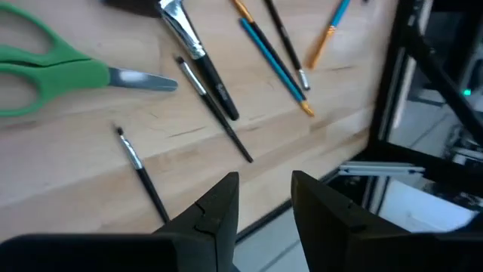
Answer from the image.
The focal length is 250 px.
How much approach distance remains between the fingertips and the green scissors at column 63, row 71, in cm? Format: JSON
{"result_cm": 4.3}
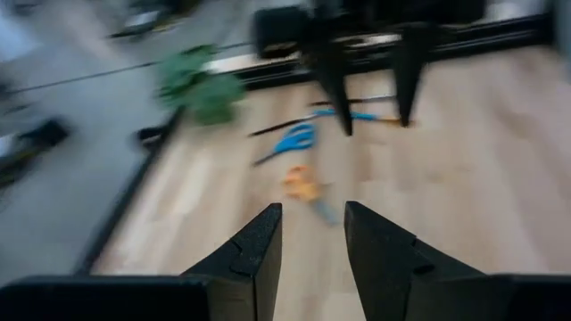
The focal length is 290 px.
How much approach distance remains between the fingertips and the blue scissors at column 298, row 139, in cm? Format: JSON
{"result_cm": 39.1}
